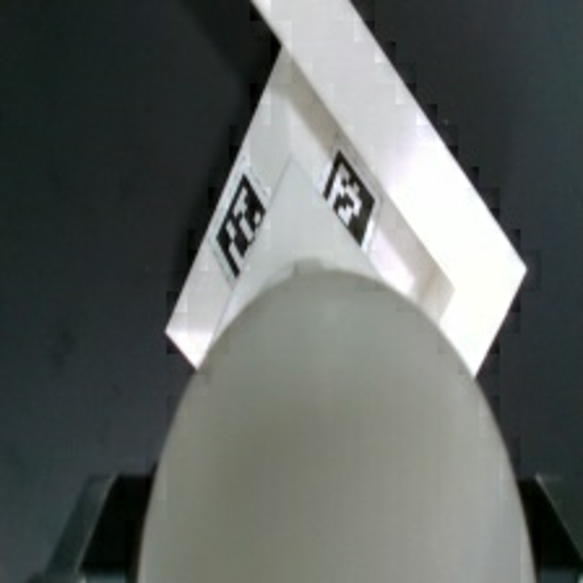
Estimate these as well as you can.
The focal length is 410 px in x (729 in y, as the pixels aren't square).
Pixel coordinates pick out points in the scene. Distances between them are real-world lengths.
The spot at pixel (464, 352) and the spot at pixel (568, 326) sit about 0.069 metres from each other.
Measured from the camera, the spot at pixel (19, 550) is 0.211 metres away.
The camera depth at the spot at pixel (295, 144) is 0.166 metres.
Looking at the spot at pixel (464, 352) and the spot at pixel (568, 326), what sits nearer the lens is the spot at pixel (464, 352).
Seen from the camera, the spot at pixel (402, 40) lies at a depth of 0.177 metres.
